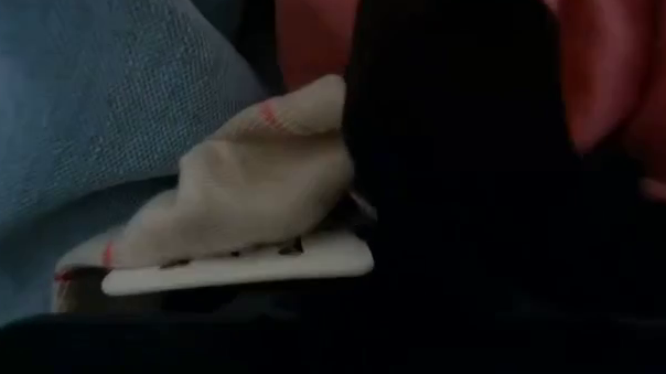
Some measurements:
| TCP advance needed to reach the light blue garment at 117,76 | 1.9 cm |
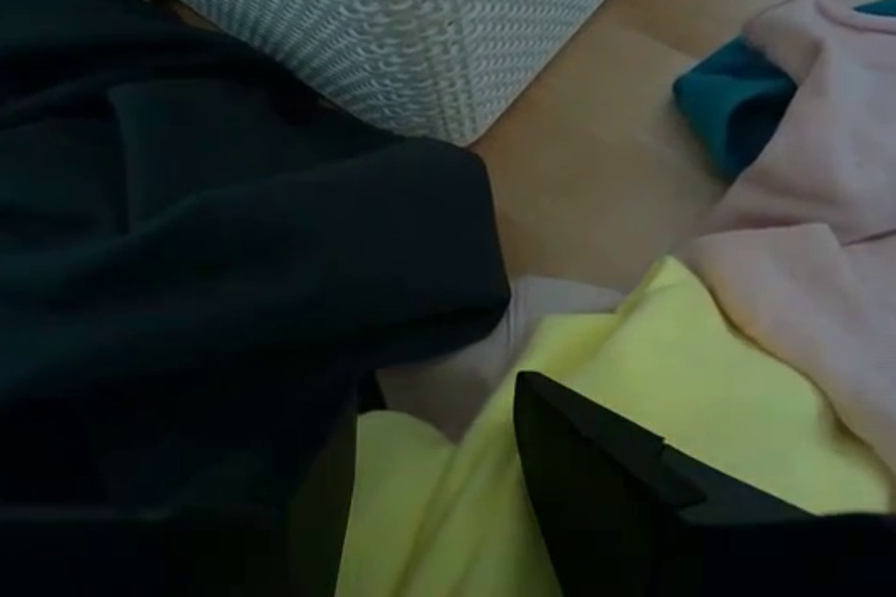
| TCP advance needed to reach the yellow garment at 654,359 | 1.2 cm |
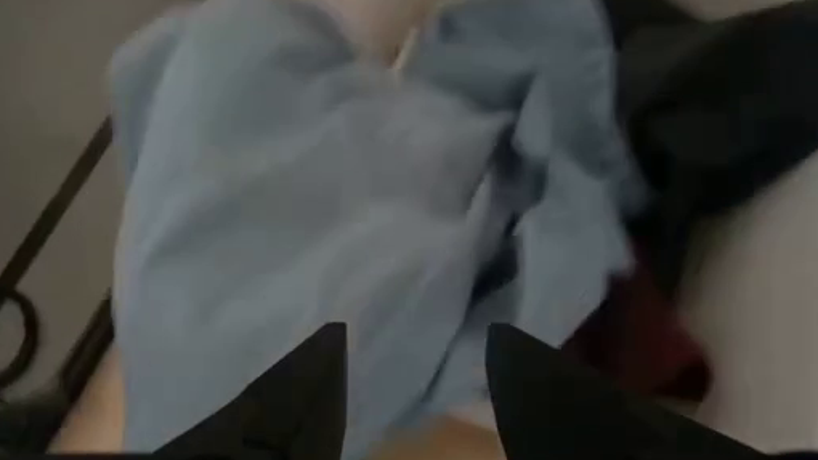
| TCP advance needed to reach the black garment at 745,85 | 17.9 cm |
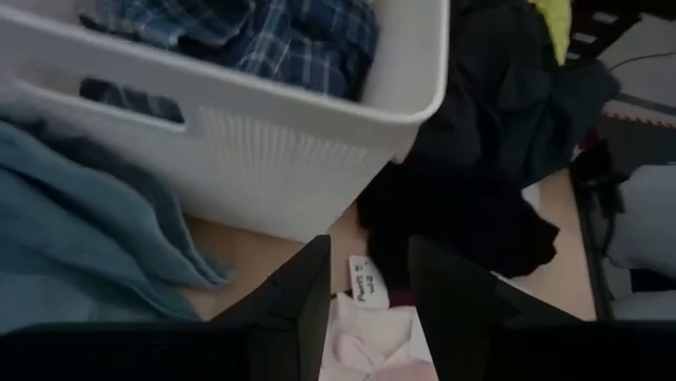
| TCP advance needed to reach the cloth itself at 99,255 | 10.1 cm |
